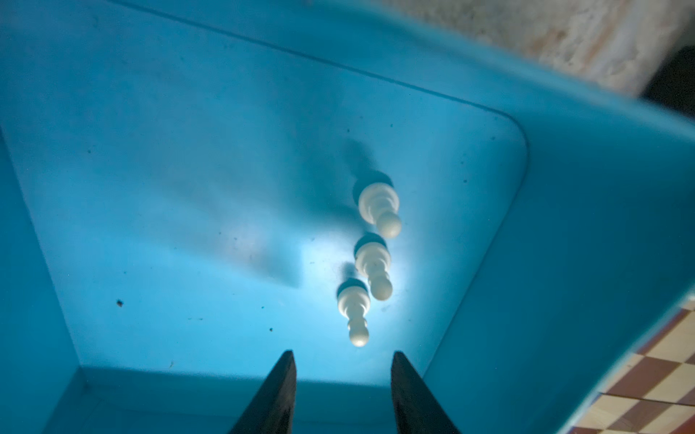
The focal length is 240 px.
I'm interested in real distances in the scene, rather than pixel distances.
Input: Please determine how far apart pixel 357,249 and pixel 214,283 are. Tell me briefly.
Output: It's about 6.6 centimetres.
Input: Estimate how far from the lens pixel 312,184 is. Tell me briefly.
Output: That's 9.4 centimetres.
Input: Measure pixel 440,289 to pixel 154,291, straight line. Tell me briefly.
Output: Somewhere around 13.2 centimetres.
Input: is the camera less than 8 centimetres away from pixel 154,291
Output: No
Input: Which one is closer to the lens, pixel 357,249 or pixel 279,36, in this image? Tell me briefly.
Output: Pixel 279,36, it seems.
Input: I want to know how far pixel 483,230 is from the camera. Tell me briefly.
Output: Somewhere near 10.8 centimetres.
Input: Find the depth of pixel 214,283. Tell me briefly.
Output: Roughly 11.0 centimetres from the viewpoint.
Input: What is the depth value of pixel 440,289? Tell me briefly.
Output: It's about 12.0 centimetres away.
